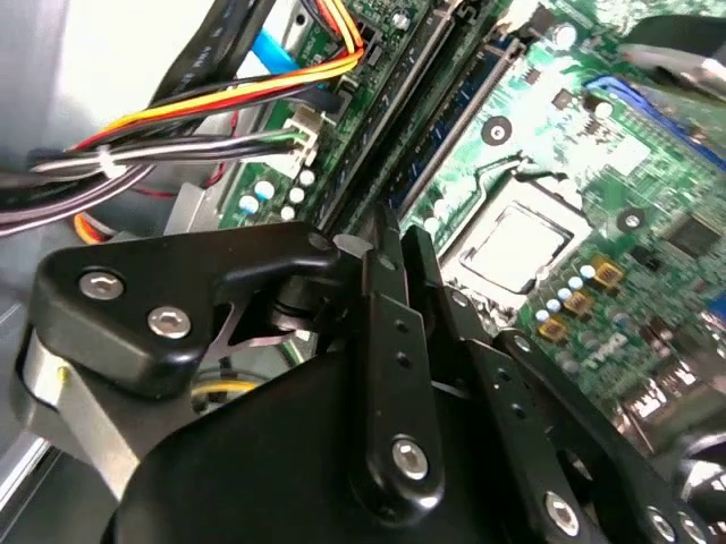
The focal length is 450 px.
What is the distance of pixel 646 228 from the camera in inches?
7.74

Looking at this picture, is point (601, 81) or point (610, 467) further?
point (601, 81)

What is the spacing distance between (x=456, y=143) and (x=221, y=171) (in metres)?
0.10

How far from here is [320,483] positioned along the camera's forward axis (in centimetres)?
6.4

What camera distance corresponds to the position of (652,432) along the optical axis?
242 millimetres

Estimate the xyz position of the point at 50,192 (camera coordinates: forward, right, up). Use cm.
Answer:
(13.1, -9.2, 2.3)

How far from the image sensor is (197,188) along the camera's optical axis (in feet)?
0.65

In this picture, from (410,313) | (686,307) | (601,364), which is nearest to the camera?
(410,313)

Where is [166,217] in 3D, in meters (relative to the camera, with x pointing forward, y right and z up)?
(0.211, -0.092, 0.024)

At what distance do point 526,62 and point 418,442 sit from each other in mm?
147

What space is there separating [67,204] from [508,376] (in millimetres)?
133

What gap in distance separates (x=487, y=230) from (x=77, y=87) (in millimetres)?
184

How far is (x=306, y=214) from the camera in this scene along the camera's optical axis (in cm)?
18.7

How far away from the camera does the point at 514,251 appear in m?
0.20

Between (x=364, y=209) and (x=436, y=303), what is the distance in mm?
71

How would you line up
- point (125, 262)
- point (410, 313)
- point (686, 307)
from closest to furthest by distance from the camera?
point (125, 262) → point (410, 313) → point (686, 307)

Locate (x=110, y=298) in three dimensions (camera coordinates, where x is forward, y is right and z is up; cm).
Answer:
(7.3, -4.1, -0.5)

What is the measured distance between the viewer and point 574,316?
0.22 metres

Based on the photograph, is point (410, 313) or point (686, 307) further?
point (686, 307)

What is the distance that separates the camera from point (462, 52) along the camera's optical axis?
15.7 centimetres

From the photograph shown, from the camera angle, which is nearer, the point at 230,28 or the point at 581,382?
the point at 230,28

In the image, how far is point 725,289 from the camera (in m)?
0.21

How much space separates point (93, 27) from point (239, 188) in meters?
0.08
